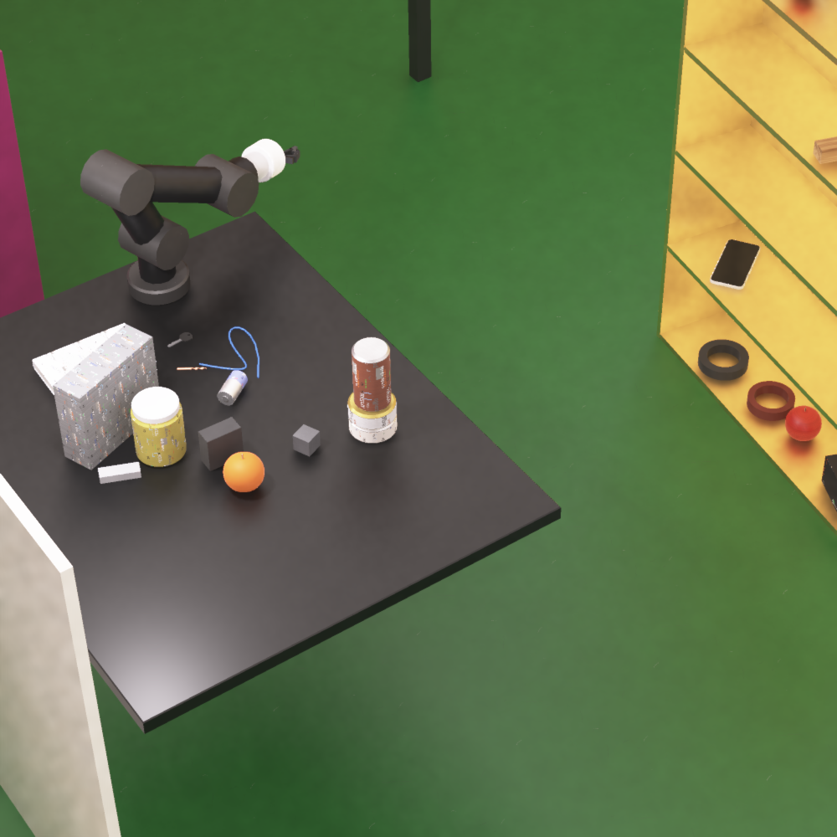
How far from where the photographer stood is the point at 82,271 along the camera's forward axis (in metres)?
5.228

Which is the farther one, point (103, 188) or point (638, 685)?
point (638, 685)

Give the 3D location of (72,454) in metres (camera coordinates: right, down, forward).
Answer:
(-0.606, 0.062, 3.813)

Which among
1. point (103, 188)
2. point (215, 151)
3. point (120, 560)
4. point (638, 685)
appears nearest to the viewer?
point (120, 560)

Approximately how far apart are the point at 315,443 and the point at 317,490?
100 mm

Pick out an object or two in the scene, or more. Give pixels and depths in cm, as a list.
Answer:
- can [371,374]: 373.9 cm
- box [104,395]: 374.9 cm

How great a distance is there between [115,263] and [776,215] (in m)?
1.653

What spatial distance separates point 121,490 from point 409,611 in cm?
86.3

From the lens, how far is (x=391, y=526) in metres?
3.700

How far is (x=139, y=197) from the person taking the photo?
3919 millimetres

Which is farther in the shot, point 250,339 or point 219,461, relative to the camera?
point 250,339

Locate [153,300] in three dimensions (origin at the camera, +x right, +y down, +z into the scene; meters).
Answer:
(-0.501, -0.224, 4.116)

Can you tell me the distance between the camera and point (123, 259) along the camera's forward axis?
5261mm

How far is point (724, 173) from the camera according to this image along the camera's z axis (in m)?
4.593

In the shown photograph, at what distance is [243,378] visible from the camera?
3937mm

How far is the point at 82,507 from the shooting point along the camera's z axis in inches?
147.33

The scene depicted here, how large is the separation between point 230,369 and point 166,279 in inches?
9.96

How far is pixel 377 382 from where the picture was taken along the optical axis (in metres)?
3.754
